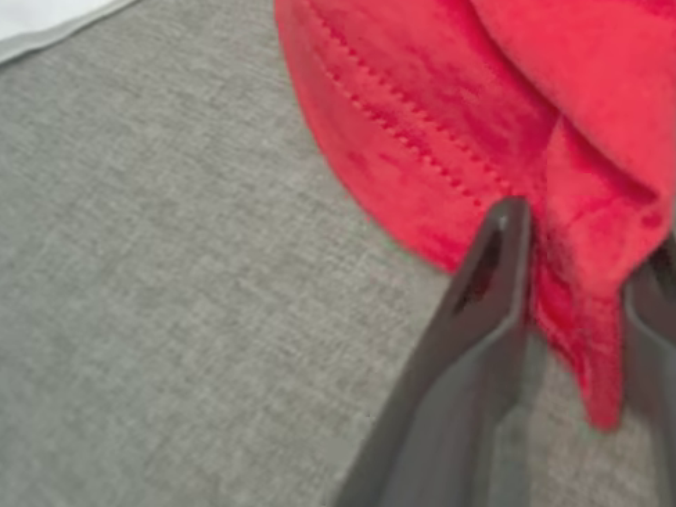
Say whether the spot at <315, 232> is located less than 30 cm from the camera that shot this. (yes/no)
Yes.

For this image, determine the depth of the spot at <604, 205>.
Somewhere near 8.3 cm.

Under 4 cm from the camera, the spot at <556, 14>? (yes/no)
No.

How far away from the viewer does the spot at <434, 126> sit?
Roughly 10.6 cm.

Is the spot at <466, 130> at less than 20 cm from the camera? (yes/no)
Yes.

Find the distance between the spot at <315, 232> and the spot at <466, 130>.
Approximately 3.1 cm.

